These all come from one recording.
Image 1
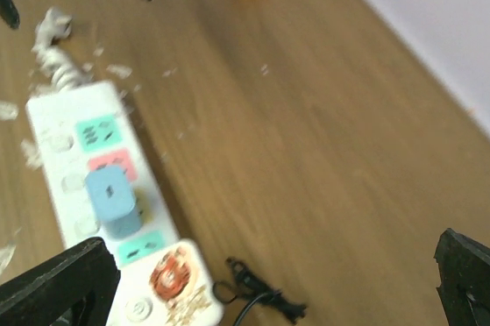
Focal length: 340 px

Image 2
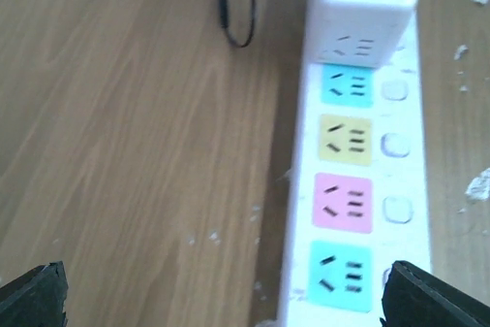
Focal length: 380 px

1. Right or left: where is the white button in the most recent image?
right
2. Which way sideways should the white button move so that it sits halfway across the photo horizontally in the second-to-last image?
right
